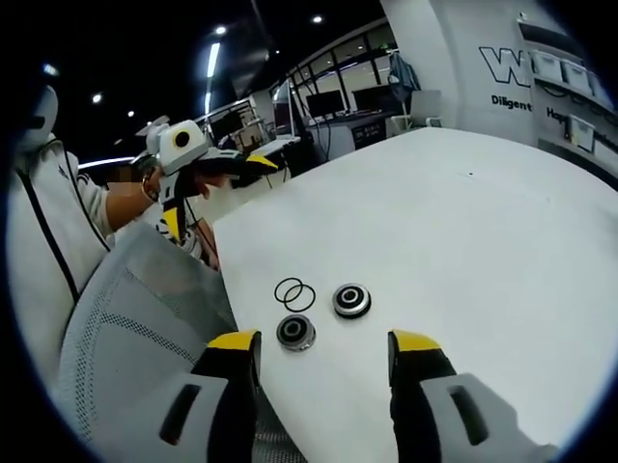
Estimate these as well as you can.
Estimate the depth separation of the point at column 211, row 85 relative to the point at column 422, row 147. Answer in cm. Number only.
235.7
Estimate the depth separation of the point at column 278, row 147 relative to the wheels @ column 295, row 333. Answer in cm. Number only.
50.5
Estimate the depth separation of the point at column 229, row 191 relative to the point at column 245, row 196. Answer in cm. Number only.
65.3
Estimate the depth separation of the point at column 374, row 176 relative to the point at column 174, row 367. Answer in cm. Number only.
36.2
how far between the wheels @ column 295, row 333 and the point at column 229, row 191
Answer in cm. Number only.
396.6
